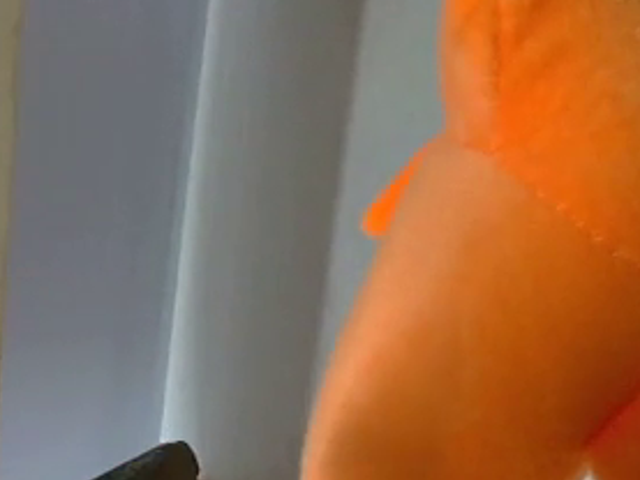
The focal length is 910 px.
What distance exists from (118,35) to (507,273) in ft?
1.70

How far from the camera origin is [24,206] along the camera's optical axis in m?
0.61

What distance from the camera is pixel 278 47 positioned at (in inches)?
22.11

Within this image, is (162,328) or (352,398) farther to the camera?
(162,328)

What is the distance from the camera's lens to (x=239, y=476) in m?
0.58

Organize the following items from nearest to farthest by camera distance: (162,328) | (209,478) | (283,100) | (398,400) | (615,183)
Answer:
(615,183), (398,400), (283,100), (209,478), (162,328)

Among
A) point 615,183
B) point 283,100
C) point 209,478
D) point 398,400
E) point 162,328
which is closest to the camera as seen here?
point 615,183

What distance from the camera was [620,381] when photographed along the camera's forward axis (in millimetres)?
147

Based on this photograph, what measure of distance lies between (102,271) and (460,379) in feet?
1.70

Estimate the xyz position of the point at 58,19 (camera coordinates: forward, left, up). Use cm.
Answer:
(60.6, 15.5, 13.1)

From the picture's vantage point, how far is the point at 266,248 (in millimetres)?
564

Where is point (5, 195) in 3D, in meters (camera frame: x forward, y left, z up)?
(0.315, 0.099, 0.013)

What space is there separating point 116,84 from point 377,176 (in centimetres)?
22.4

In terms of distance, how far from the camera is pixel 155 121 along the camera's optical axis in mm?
644

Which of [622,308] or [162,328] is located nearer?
[622,308]

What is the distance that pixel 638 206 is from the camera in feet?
0.45

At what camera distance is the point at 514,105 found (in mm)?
142

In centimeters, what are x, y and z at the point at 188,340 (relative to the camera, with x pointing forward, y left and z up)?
(63.6, 8.7, -6.9)

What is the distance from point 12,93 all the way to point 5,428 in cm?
37.9

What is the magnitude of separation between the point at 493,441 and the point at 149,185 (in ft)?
1.71

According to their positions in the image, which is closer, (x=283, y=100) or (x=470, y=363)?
(x=470, y=363)

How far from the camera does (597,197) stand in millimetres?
139
